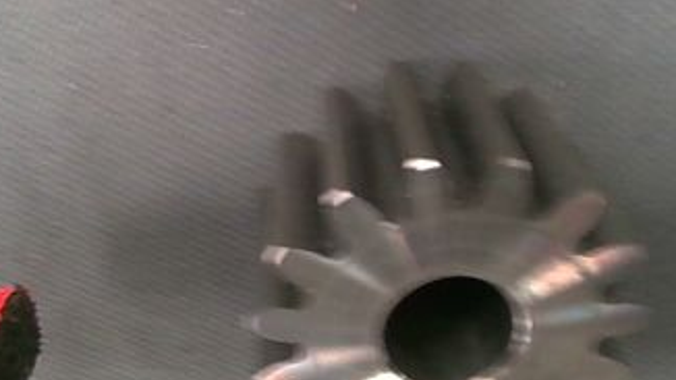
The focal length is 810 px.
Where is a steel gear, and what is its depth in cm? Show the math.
Location: (444, 327)
Endpoints: (266, 265), (631, 265)
Apparent span = 631 − 266 = 365 px
Real span ≈ 3.7 cm
Distance from the camera = focal length × real span / apparent span = 810 × 3.7 / 365 = 8.2 cm
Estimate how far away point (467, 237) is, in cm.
7.9
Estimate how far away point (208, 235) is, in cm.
10.4
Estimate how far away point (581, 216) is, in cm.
7.8
